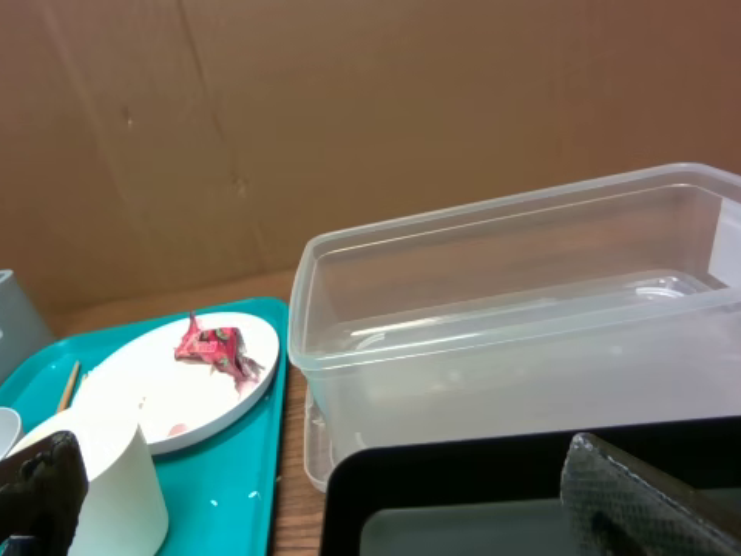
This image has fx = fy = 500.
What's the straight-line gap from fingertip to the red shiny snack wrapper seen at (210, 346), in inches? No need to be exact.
14
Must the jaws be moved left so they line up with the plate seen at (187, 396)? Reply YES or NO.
YES
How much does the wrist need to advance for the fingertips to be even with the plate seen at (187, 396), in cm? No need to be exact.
28
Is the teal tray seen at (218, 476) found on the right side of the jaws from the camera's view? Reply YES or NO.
NO
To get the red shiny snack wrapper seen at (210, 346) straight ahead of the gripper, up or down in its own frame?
down
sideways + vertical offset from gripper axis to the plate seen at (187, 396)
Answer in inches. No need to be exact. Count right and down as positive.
[-5, 8]
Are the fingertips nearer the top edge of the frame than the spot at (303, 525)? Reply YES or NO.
YES
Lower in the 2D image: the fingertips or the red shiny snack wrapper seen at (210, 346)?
the fingertips
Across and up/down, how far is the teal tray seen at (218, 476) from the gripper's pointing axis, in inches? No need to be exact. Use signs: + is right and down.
[-3, 8]
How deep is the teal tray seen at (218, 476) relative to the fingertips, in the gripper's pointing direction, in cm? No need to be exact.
19
